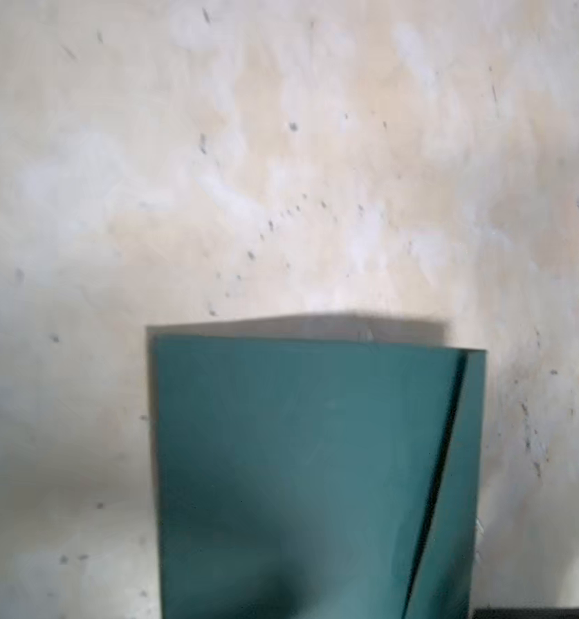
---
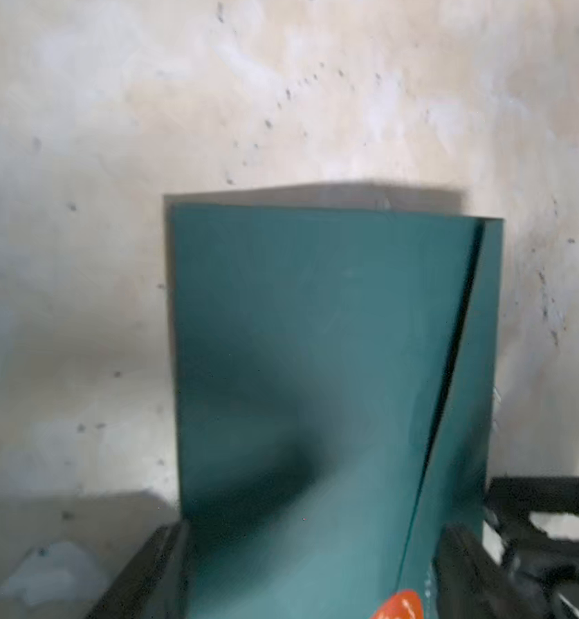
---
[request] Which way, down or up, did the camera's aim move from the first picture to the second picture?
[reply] Down.
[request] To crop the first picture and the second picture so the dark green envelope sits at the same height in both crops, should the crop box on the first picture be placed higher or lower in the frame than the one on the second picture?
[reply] Lower.
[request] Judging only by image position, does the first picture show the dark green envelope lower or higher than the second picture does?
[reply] Lower.
